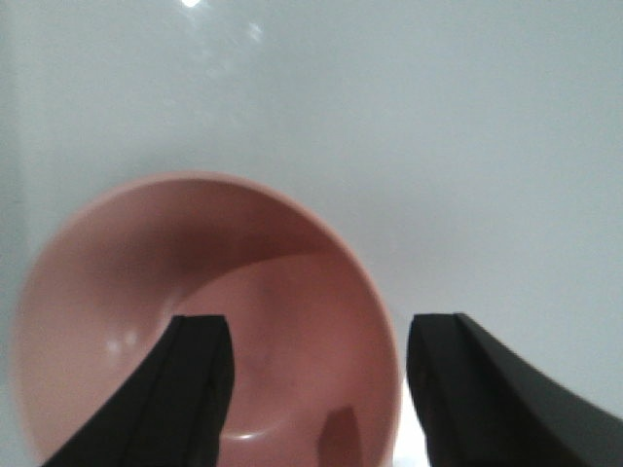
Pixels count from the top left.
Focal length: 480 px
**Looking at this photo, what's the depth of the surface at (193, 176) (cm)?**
16.1 cm from the camera.

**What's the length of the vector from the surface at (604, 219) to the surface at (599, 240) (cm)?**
They're about 1.0 cm apart.

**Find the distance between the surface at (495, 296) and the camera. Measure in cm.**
Close to 21.2 cm.

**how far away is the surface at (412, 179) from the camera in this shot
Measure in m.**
Estimated at 0.215 m.

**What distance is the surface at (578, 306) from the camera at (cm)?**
Close to 20.8 cm.

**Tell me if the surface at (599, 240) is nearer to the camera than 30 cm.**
Yep

